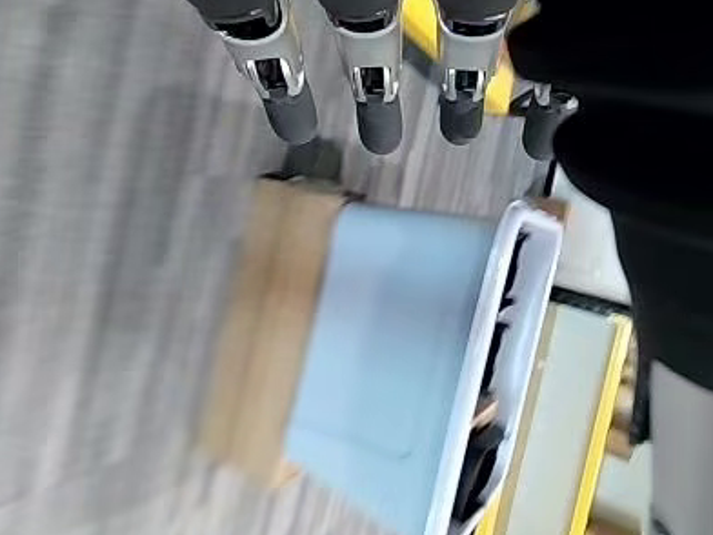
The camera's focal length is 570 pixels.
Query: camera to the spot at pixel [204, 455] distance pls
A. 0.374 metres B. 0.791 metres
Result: B
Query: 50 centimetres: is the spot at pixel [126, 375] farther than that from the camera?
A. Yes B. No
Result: A
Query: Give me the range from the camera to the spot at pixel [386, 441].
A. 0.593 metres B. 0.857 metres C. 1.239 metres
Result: A
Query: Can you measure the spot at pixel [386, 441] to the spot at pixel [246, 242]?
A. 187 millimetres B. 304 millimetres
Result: B
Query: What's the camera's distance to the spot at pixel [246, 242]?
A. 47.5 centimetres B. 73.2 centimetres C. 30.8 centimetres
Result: B
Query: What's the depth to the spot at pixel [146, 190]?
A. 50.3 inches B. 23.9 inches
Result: B
